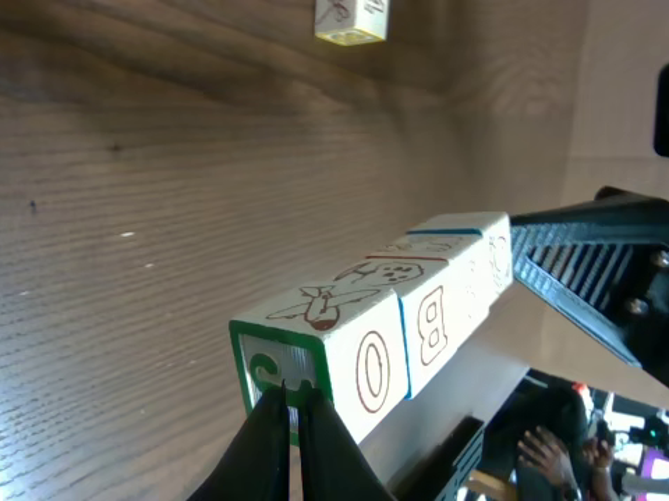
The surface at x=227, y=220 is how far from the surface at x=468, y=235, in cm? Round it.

About 12 centimetres.

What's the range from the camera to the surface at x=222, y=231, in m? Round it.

The camera is 0.22 metres from the surface at x=222, y=231.

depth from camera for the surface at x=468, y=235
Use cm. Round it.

About 16 centimetres.

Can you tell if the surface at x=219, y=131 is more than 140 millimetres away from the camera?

Yes

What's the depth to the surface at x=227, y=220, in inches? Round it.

Approximately 9 inches.

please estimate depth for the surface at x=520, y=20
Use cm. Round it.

Approximately 52 centimetres.

